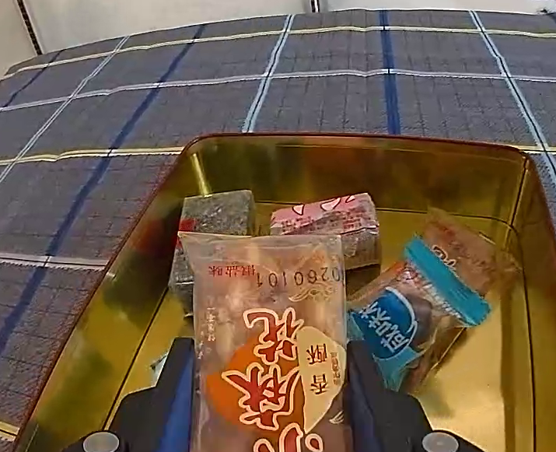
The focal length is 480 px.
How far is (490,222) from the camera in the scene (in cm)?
23.9

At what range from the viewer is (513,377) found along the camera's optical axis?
0.179m

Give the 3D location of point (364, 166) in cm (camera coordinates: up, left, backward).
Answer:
(3.1, -4.4, -24.2)

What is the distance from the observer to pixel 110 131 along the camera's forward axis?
0.377 m

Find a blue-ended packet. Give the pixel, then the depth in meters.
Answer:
(431, 310), 0.158 meters

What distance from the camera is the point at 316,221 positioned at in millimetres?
216

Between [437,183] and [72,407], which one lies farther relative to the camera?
[437,183]

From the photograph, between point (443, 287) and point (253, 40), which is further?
point (253, 40)

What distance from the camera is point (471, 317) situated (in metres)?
0.155

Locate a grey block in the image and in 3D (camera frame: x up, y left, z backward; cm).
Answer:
[216,213], at (0.6, 3.1, -23.7)

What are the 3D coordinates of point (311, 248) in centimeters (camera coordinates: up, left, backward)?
(-0.6, -0.9, -12.8)

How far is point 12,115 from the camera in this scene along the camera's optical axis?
1.496 ft

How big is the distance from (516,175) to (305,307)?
15.2 cm

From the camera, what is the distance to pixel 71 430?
164 millimetres

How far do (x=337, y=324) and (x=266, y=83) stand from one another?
31.8cm

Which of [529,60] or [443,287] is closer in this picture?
[443,287]

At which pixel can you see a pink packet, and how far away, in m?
(333, 213), 0.217 m

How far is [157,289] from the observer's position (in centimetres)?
23.1

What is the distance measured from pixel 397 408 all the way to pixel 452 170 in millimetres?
165

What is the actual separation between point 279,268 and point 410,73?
1.020ft

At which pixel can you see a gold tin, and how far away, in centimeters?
[547, 247], 17.3 centimeters
